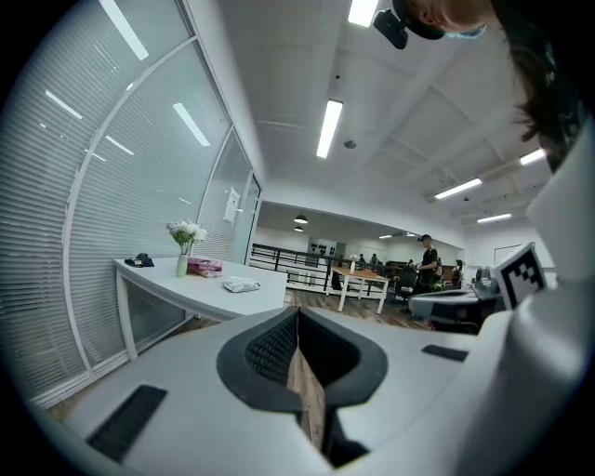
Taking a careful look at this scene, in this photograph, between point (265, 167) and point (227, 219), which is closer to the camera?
point (227, 219)

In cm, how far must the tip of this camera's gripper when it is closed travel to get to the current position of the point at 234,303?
53.4

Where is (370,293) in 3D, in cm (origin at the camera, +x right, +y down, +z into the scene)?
(218.4, 162.8, 369.6)

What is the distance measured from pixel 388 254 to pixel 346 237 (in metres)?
1.688

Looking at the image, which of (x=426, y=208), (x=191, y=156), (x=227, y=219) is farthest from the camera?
(x=426, y=208)

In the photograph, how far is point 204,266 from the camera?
745 mm

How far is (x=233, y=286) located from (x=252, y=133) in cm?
244.6

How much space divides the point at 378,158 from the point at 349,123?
1352 millimetres

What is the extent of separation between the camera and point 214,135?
1.157m

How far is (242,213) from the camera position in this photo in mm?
2529

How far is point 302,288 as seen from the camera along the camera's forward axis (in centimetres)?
361.9

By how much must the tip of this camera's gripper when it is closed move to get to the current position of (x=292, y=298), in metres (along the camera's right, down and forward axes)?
(-0.088, 1.219, 2.684)

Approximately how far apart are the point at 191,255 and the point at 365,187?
414.3 centimetres

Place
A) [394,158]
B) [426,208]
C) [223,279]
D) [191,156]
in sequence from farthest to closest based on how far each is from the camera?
1. [426,208]
2. [394,158]
3. [191,156]
4. [223,279]

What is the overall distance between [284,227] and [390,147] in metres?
3.748

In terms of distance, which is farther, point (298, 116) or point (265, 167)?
point (265, 167)

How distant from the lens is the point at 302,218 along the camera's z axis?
448.9 cm

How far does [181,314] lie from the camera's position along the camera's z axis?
112.6 cm

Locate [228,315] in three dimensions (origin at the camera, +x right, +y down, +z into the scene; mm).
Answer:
(-250, 286, 450)

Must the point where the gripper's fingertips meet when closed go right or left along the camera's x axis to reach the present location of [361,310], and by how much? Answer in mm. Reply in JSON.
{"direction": "right", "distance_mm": 1339}

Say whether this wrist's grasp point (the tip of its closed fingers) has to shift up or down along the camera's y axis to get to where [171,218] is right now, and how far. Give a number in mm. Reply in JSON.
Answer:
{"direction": "up", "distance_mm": 218}

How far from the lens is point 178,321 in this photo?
3.468 feet

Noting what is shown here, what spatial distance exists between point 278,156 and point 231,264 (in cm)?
336.8

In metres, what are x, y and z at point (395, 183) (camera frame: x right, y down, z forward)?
(3.042, -1.674, 3.618)

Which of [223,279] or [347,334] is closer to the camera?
[347,334]

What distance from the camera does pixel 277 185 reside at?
351.6cm

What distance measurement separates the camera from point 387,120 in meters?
1.934
